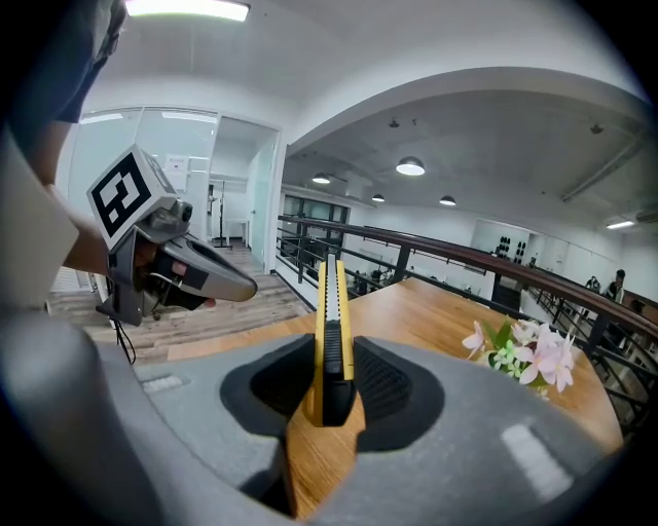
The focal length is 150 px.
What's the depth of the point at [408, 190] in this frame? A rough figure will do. 5490 mm.
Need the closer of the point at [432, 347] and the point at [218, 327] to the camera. The point at [432, 347].
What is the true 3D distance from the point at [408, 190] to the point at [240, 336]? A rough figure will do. 6792 mm.
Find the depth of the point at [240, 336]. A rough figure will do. 284 mm.
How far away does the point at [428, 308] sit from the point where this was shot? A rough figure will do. 499 mm.
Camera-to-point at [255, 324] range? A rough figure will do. 1359 mm.
